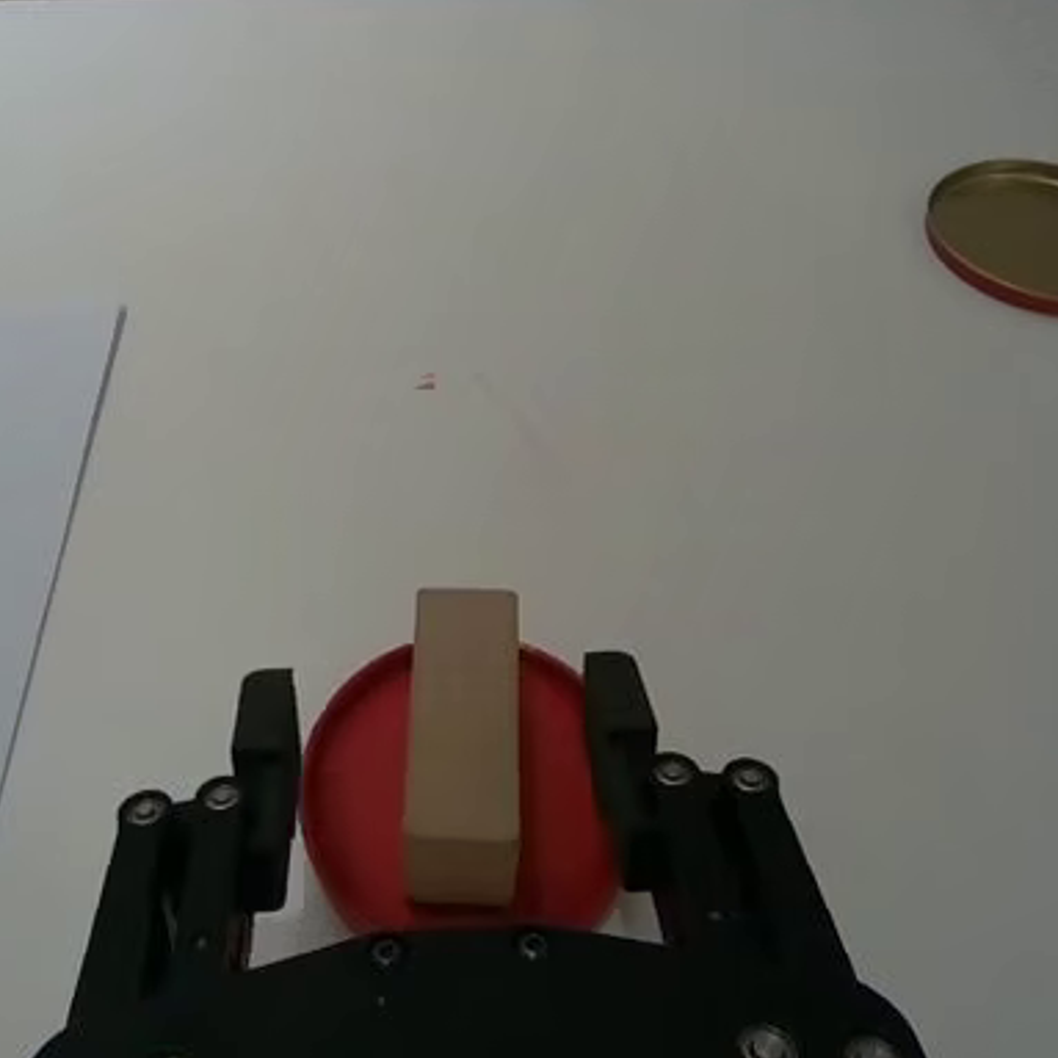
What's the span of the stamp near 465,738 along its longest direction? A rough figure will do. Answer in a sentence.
The longest visible dimension of the stamp near 465,738 is 5 centimeters.

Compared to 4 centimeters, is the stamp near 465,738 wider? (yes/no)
No

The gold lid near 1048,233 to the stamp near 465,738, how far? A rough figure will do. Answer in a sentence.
Taking depth into account, the gold lid near 1048,233 and the stamp near 465,738 are 26 centimeters apart.

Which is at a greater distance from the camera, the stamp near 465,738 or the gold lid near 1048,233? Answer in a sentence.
Of the stamp near 465,738 and the gold lid near 1048,233, the camera is farther from the gold lid.

